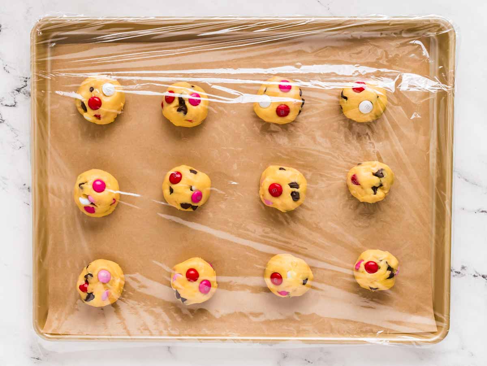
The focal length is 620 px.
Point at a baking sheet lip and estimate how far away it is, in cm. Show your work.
Position in the image: (299, 17)
Edge pixels: (33, 26), (451, 20)
Apparent span = sqrt((451 - 33)^2 + (26 - 20)^2) = 418 px
Actual span ≈ 43.9 cm
Distance from the camera = focal length * actual span / apparent span = 620 * 43.9 / 418 = 65.1 cm
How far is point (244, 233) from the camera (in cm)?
66.4
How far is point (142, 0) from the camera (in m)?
0.69
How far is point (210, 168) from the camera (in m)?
0.67
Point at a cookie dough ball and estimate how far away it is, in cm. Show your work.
Position in the image: (100, 100)
Edge pixels: (76, 99), (124, 101)
Apparent span = sqrt((124 - 76)^2 + (101 - 99)^2) = 48 px
Actual span ≈ 5.0 cm
Distance from the camera = focal length * actual span / apparent span = 620 * 5.0 / 48 = 64.6 cm
